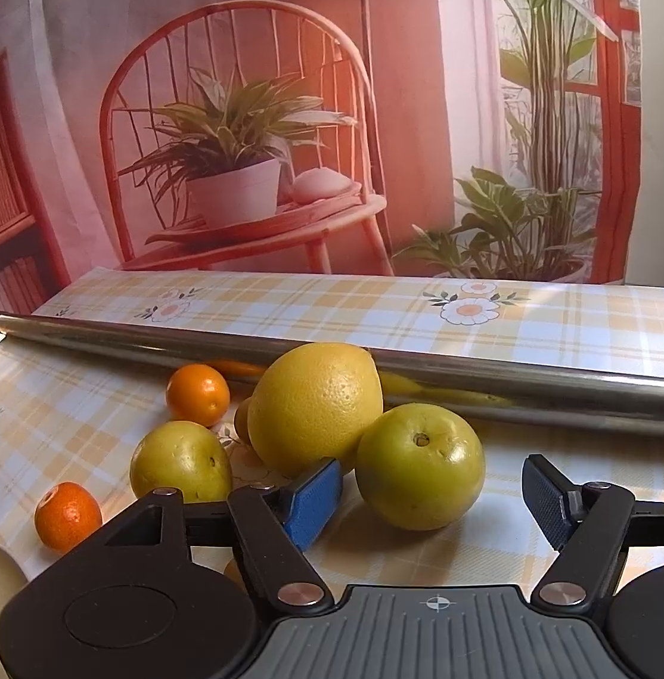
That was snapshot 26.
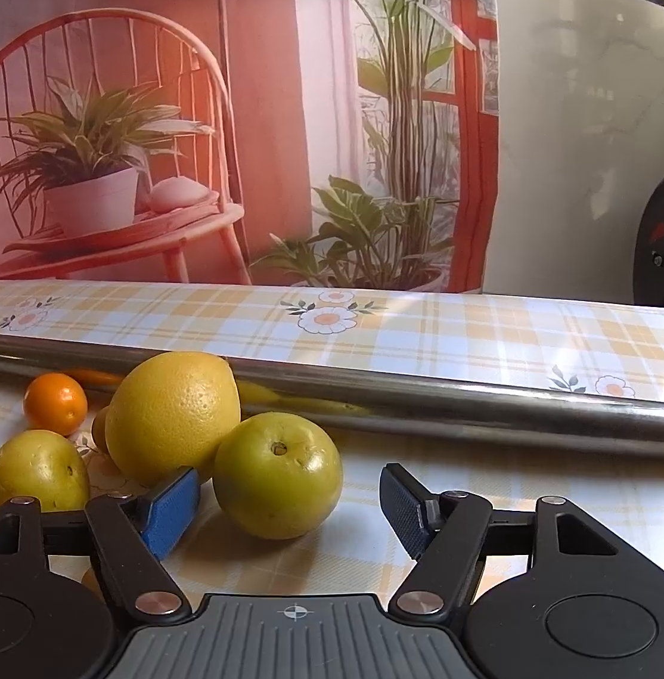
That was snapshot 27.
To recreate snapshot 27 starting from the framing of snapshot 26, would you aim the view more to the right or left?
Right.

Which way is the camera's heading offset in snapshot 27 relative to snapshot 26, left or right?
Right.

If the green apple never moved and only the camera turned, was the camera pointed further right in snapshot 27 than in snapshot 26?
Yes.

